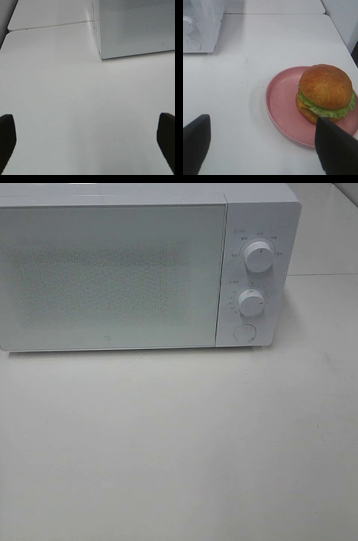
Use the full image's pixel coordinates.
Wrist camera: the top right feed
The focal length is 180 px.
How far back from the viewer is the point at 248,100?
0.43m

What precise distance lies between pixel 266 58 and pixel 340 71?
225 mm

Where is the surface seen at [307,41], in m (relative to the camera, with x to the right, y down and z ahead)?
(0.120, -0.149, 0.584)

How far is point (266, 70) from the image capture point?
0.49 metres

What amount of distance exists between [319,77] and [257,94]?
6.23 inches

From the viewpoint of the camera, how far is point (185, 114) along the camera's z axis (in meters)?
0.40

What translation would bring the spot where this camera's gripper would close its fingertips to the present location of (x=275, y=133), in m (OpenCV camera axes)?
(0.013, 0.068, 0.256)

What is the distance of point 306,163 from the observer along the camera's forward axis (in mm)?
343

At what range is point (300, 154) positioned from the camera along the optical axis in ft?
1.16

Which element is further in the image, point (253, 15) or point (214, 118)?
point (253, 15)

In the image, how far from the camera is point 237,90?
17.56 inches

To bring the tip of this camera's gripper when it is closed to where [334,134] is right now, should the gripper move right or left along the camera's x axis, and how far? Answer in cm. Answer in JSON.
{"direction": "right", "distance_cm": 3.7}

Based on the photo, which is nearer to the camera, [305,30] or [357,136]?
[357,136]

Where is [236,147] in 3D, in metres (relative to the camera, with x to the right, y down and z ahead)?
(-0.065, 0.116, 0.356)

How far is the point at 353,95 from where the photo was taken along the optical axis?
1.232ft

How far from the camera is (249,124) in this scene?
388 millimetres

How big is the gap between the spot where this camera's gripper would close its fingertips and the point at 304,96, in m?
0.25

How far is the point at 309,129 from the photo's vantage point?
383 mm

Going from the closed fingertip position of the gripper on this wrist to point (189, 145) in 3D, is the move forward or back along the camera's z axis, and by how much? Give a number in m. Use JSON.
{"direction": "back", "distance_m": 0.037}

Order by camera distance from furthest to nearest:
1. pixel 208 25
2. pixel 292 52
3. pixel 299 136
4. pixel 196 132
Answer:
pixel 292 52
pixel 208 25
pixel 299 136
pixel 196 132

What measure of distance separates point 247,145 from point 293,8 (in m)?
0.56

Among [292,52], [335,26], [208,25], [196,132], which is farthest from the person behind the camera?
[335,26]

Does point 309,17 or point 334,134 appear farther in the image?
point 309,17

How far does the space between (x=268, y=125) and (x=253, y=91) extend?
0.323 feet

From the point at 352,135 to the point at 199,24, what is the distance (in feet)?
1.35

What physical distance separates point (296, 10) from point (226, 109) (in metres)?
0.50

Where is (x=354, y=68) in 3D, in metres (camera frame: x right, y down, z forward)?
(0.232, -0.052, 0.511)
